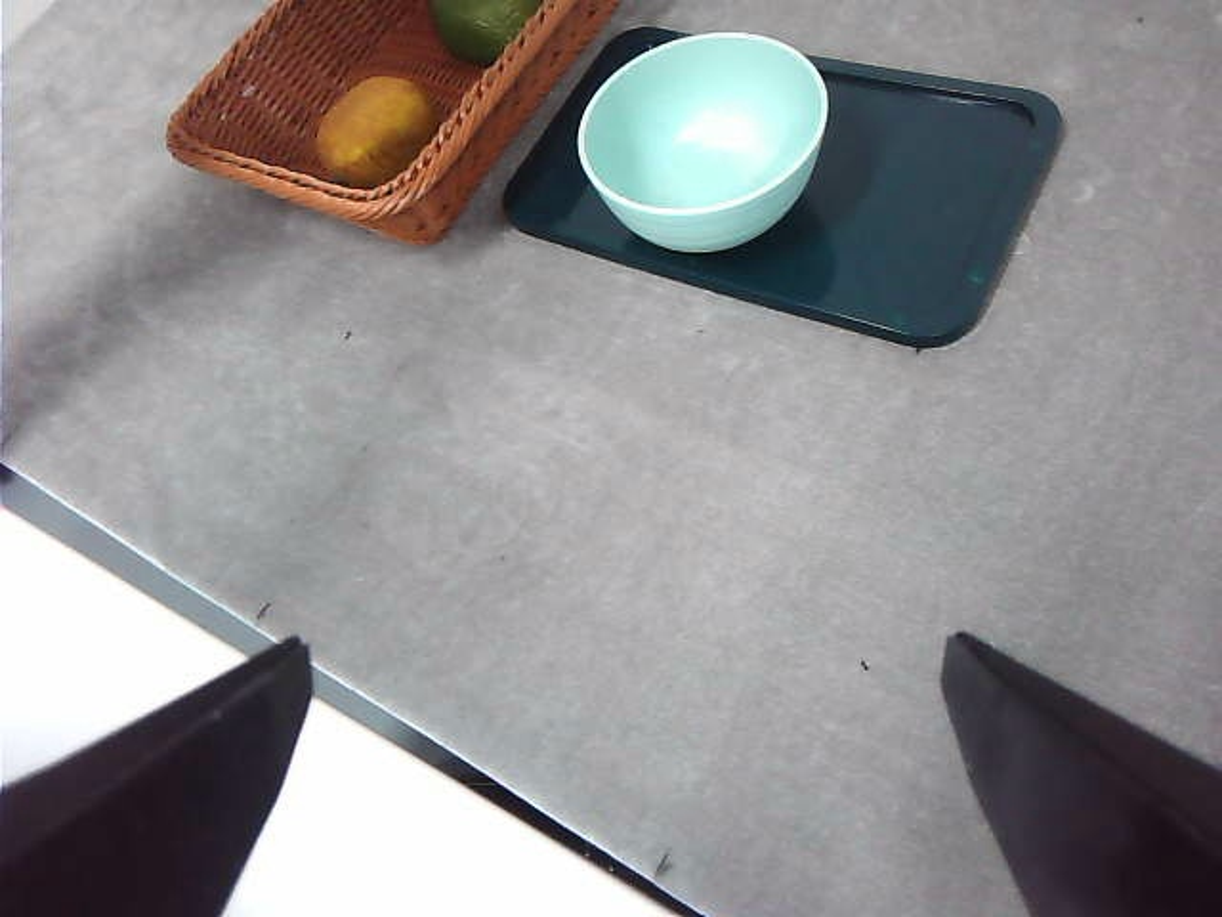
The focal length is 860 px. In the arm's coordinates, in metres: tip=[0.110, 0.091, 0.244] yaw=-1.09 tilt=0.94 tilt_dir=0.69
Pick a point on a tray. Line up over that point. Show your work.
Tray: at (898, 237)
Where the gripper would land: (794, 853)
Offset right in the picture ≈ 0.078 m
Offset up in the picture ≈ 0.274 m
Picture right, in the arm's axes = (cos(yaw), sin(yaw)) = (cos(-1.09), sin(-1.09)) = (0.462, -0.887)
Picture up, in the arm's axes = (-sin(yaw), cos(yaw)) = (0.887, 0.462)
Move = offset right × picture right + offset up × picture up = 0.078 × (0.462, -0.887) + 0.274 × (0.887, 0.462) = (0.279, 0.057) m
Goal = tip + move = (0.110, 0.091) + (0.279, 0.057) = (0.389, 0.148) m
Length of the move = √(0.279² + 0.057²) = 0.285 m
Lined up before the move (within 0.02 m)? 0.285 ≥ 0.02, so no
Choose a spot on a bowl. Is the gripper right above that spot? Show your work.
Bowl: at (701, 134)
Where the gripper would land: (794, 853)
Offset right in the picture ≈ -0.014 m
Offset up in the picture ≈ 0.351 m
Picture right, in the arm's axes = (cos(yaw), sin(yaw)) = (cos(-1.09), sin(-1.09)) = (0.462, -0.887)
Picture up, in the arm's axes = (-sin(yaw), cos(yaw)) = (0.887, 0.462)
Move = offset right × picture right + offset up × picture up = -0.014 × (0.462, -0.887) + 0.351 × (0.887, 0.462) = (0.305, 0.175) m
Goal = tip + move = (0.110, 0.091) + (0.305, 0.175) = (0.415, 0.266) m
Length of the move = √(0.305² + 0.175²) = 0.352 m
Lined up (within 0.02 m)? 0.352 ≥ 0.02, so no
